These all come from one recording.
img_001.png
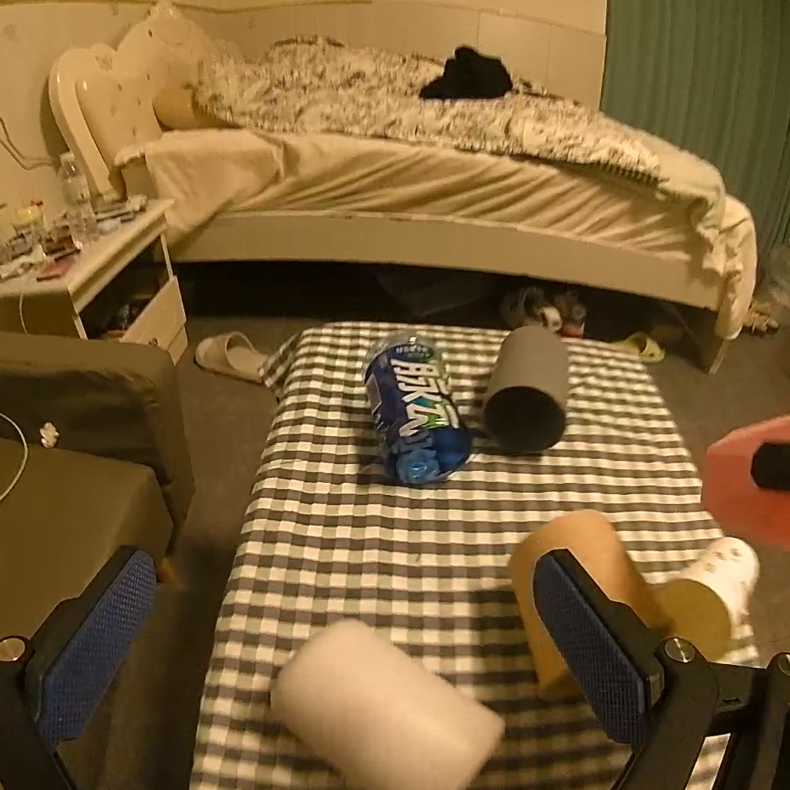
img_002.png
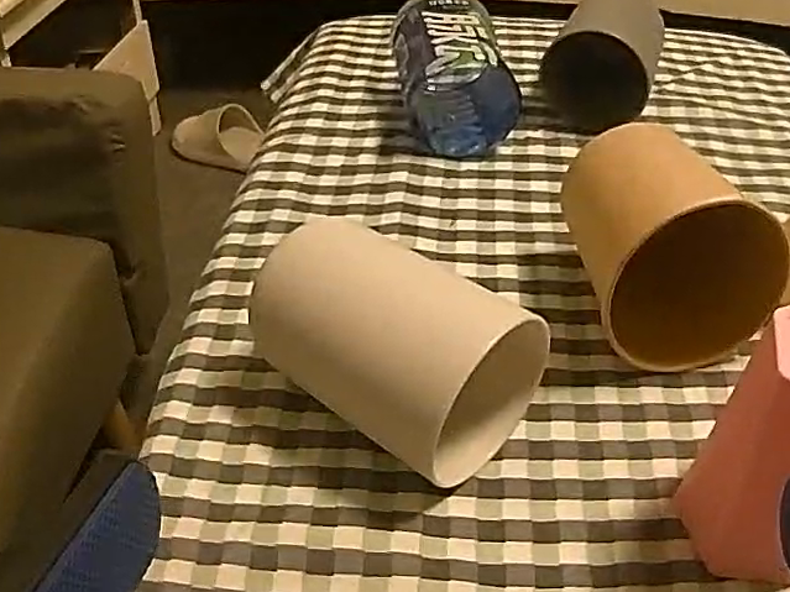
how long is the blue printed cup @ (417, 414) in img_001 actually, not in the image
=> 11 cm
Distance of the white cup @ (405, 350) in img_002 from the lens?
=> 25 cm
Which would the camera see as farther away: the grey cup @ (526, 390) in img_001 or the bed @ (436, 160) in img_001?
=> The bed
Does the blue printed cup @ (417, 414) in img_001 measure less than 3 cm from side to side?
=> No
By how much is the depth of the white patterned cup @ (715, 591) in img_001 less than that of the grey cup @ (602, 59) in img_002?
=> 26 cm
